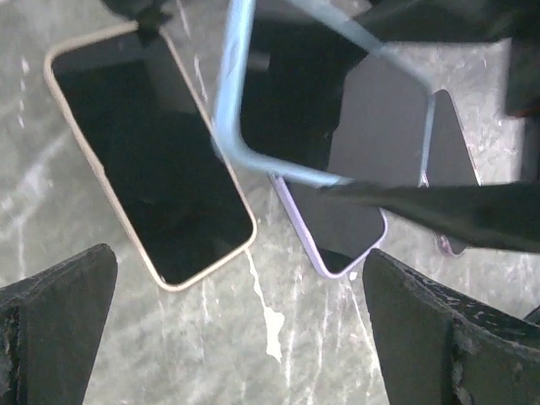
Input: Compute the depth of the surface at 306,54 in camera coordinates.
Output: 0.179m.
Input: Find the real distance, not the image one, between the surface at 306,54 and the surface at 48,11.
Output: 0.153m.
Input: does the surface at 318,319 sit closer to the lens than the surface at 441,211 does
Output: No.
